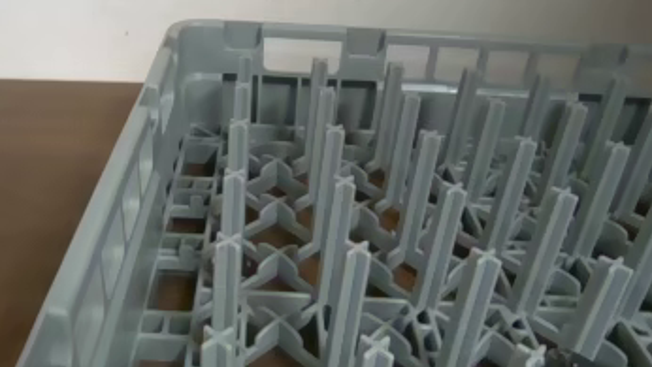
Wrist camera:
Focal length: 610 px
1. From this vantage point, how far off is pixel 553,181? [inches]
18.0 in.
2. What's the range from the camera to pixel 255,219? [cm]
40.2 cm.
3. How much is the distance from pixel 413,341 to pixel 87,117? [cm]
35.7 cm.
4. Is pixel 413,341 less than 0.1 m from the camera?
No.
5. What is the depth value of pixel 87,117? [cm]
52.6 cm.
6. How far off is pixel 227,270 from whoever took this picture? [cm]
25.2 cm.
